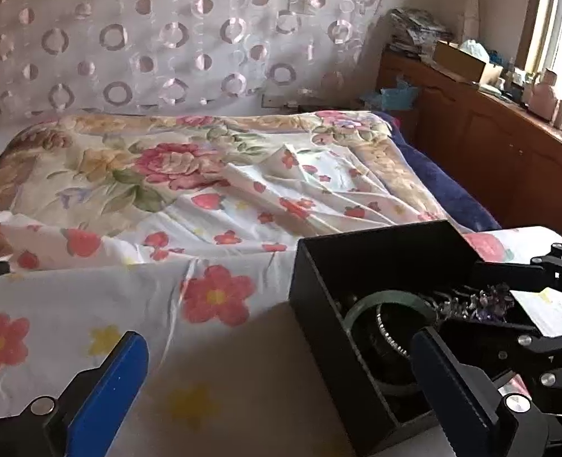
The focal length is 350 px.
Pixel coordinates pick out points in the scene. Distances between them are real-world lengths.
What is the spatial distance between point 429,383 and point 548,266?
14.9 cm

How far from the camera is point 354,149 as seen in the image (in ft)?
3.64

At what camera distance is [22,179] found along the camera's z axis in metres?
0.72

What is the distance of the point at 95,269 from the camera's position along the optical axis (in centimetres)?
24.4

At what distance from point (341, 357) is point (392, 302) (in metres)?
0.07

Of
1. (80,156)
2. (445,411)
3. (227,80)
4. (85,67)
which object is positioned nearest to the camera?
(445,411)

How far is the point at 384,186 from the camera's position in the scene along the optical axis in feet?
3.09

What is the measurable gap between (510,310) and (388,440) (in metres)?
0.12

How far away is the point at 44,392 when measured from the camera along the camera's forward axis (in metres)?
0.16

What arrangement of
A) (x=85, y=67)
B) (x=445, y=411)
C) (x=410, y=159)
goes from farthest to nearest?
(x=85, y=67), (x=410, y=159), (x=445, y=411)

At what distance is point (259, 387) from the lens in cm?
19.0

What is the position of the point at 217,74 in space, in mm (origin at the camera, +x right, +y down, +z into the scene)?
(-350, -853, 1763)

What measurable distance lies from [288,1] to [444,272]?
1.86m

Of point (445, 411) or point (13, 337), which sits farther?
point (13, 337)

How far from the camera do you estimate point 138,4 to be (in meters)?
1.37

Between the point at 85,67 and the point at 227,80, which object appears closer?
the point at 85,67

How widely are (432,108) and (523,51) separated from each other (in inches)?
26.80

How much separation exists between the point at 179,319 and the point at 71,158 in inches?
33.64

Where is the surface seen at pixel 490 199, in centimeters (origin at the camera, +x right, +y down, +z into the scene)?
(97.2, -14.0, 139.2)

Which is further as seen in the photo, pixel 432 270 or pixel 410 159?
pixel 410 159

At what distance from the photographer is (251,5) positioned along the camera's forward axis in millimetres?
1567

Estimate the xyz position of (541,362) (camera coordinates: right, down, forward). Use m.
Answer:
(0.121, 0.061, 0.117)

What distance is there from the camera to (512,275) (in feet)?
0.60
